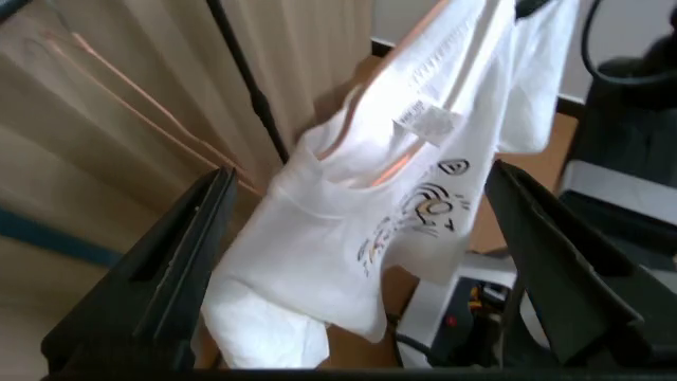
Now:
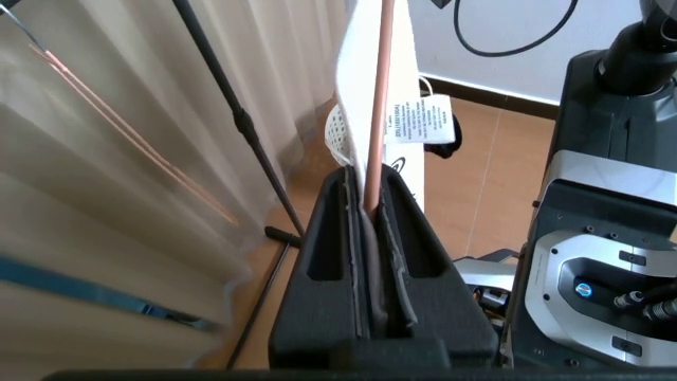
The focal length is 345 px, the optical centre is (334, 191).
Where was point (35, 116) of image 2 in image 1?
[62, 91]
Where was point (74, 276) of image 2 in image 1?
[94, 243]
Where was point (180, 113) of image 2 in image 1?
[200, 91]
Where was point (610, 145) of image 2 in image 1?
[627, 159]
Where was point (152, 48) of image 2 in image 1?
[176, 25]
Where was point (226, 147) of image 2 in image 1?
[243, 126]
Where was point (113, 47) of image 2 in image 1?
[138, 24]
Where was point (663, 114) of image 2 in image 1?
out of view
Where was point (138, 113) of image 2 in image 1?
[159, 90]
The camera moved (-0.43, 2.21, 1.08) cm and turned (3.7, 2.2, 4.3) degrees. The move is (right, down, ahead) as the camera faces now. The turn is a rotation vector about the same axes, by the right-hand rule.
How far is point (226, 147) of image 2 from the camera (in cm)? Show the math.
In image 1: (243, 126)
Lens distortion: small
Without the rotation = (243, 126) rotated by (-3.7, -2.2, -4.3) degrees = (226, 156)
Disparity in y = 156 - 147 = 9 px, too small to triangulate
Depth by eye ≈ 102.3 cm
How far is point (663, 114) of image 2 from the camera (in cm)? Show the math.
In image 1: out of view, so can't triangulate
Depth by eye ≈ 48.3 cm
